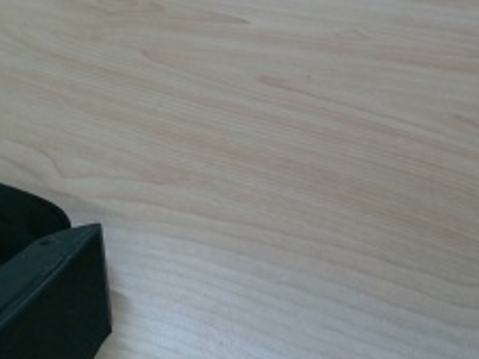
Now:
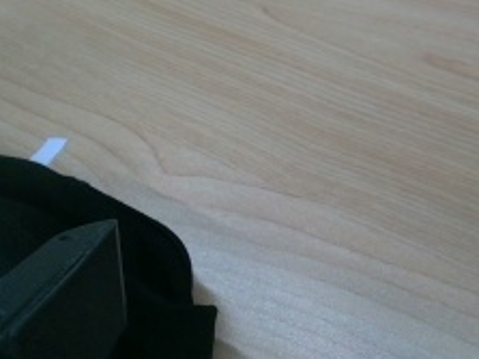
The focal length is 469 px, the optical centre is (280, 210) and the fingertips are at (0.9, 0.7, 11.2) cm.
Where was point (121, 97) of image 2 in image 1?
[28, 126]
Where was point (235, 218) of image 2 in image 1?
[114, 202]
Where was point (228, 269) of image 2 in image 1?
[109, 238]
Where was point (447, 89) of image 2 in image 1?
[275, 99]
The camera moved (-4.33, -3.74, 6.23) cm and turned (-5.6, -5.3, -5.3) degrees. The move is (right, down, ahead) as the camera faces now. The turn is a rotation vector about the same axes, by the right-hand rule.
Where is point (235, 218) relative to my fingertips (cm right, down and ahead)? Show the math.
Match in image 1: (114, 202)
Lens distortion: small
Corrected for the turn = (114, 202) rotated by (5.6, 5.3, 5.3) degrees = (164, 144)
Disparity in y = 144 - 218 = -74 px
Pixels from centre = 144 - 210 = -66 px
Depth = (focal length × move down - pixels from centre × move ahead) / disparity = (469 × (-3.74) - (-66) × 6.23) / (-74) = (-1754.06 - (-411.18)) / (-74) = -1342.88 / (-74) = 18.1 cm
Right of the camera = (x - centre x) × depth / focal length = (235 - 280) × 18.1 / 469 = -1.7 cm
Down from the camera = (y - centre y) × depth / focal length = (218 - 210) × 18.1 / 469 = 0.3 cm
From the fingertips = (right, down, depth) - fingertips = (-1.7, 0.3, 18.1) - (0.9, 0.7, 11.2) = (-2.6, -0.4, 6.9) cm
Would closing now pinch that exact spot? no
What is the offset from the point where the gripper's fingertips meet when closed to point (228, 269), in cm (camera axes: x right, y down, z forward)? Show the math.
Match in image 1: (109, 238)
Lens distortion: small
Corrected for the turn = (109, 238) rotated by (5.6, 5.3, 5.3) degrees = (157, 179)
Disparity in y = 179 - 269 = -90 px
Pixels from centre = 179 - 210 = -31 px
Depth = (focal length × move down - pixels from centre × move ahead) / disparity = (469 × (-3.74) - (-31) × 6.23) / (-90) = (-1754.06 - (-193.13)) / (-90) = -1560.93 / (-90) = 17.3 cm
Right of the camera = (x - centre x) × depth / focal length = (228 - 280) × 17.3 / 469 = -1.9 cm
Down from the camera = (y - centre y) × depth / focal length = (269 - 210) × 17.3 / 469 = 2.2 cm
From the fingertips = (right, down, depth) - fingertips = (-1.9, 2.2, 17.3) - (0.9, 0.7, 11.2) = (-2.8, 1.5, 6.1) cm
Would closing now pinch that exact spot? no
